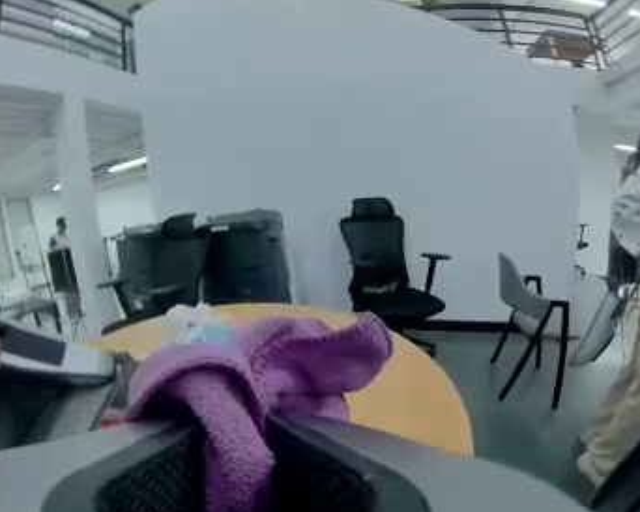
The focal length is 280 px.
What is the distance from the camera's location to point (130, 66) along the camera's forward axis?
7.736 ft

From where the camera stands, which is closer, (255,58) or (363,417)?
(363,417)

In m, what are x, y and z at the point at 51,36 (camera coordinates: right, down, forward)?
(-2.282, -2.147, 1.463)

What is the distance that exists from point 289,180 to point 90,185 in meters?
1.746

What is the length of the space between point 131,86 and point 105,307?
231.0 centimetres

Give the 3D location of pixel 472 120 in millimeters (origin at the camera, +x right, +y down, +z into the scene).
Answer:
(1196, -1016, 2042)

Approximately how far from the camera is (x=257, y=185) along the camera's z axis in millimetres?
2337

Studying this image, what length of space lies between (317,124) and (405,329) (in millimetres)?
1838

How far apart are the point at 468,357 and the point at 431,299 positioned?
0.566m

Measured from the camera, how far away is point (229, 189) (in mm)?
2379

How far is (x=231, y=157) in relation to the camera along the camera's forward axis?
232.8 cm

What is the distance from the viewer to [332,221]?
7.573 feet

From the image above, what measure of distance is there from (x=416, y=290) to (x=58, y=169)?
3.072 metres

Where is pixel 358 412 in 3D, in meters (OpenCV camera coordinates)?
(0.081, 0.284, 0.489)

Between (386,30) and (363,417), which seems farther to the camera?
(386,30)

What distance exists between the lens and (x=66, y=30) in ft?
5.233

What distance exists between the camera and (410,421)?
18.37 inches

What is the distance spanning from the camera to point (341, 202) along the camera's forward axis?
2.273 metres

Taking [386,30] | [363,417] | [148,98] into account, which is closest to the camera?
[363,417]

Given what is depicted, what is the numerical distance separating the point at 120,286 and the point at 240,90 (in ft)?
6.248

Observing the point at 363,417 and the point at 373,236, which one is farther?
the point at 373,236

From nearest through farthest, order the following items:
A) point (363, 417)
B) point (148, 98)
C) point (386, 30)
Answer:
point (363, 417) < point (386, 30) < point (148, 98)

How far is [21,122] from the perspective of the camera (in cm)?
182.2
